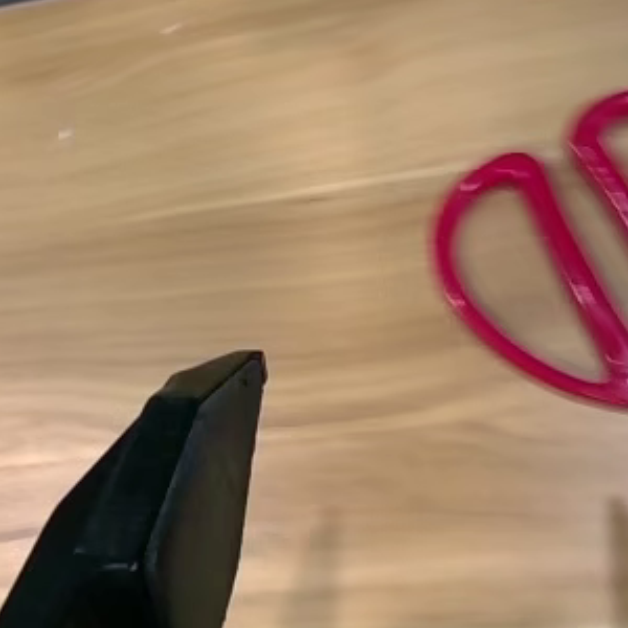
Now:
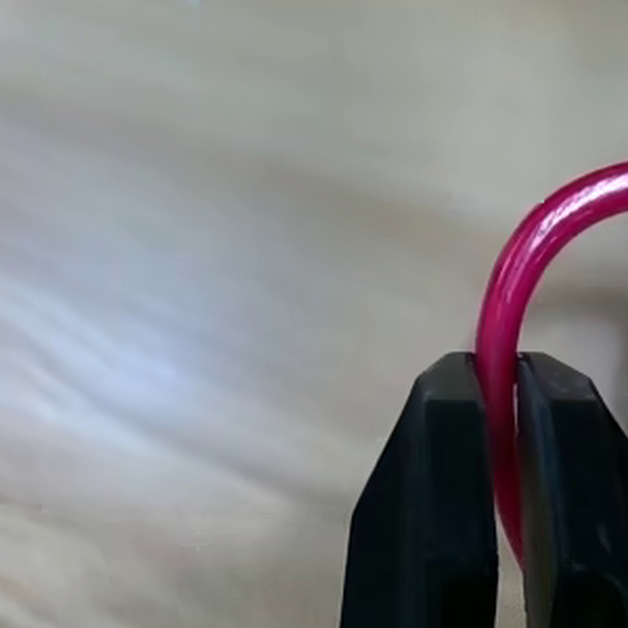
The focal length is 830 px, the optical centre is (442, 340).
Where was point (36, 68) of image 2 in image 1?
out of view
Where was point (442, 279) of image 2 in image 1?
[323, 247]
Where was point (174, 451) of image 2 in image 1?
hidden
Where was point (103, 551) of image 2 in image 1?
hidden
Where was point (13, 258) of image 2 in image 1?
[19, 366]
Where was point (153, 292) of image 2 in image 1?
[131, 343]
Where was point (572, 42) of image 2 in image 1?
[343, 60]
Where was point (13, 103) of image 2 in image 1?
out of view
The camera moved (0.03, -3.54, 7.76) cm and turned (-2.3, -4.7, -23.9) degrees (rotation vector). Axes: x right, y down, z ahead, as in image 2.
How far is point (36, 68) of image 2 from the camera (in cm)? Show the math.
In image 1: out of view, so can't triangulate
Depth by eye ≈ 23.2 cm
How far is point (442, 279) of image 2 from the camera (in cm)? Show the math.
In image 1: (323, 247)
Lens distortion: small
Without the rotation = (323, 247) rotated by (2.3, 4.7, 23.9) degrees = (444, 188)
Shift in y = 188 - 279 = -91 px
Pixels from centre = 188 - 340 = -152 px
Depth = (focal length × move down - pixels from centre × move ahead) / shift = (830 × (-3.54) - (-152) × 7.76) / (-91) = (-2938.2 - (-1179.52)) / (-91) = -1758.68 / (-91) = 19.3 cm
